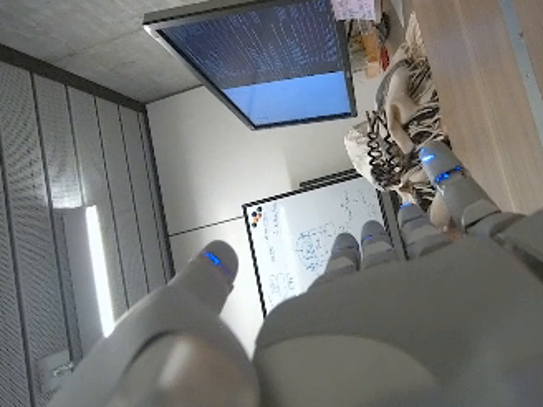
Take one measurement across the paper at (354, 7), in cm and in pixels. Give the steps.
Real size: about 7.4 cm
Edge pixels: (333, 7), (374, 7)
Apparent size = 374 - 333 = 41 px
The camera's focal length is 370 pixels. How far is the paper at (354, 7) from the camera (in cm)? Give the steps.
Distance from the camera = focal length * real size / apparent size = 370 * 7.4 / 41 = 66.8 cm
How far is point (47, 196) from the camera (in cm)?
167.9
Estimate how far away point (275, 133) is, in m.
2.40
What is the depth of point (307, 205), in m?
2.07
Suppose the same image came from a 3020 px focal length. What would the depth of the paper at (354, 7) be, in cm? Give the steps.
Distance from the camera = focal length * real size / apparent size = 3020 * 7.4 / 41 = 545.1 cm
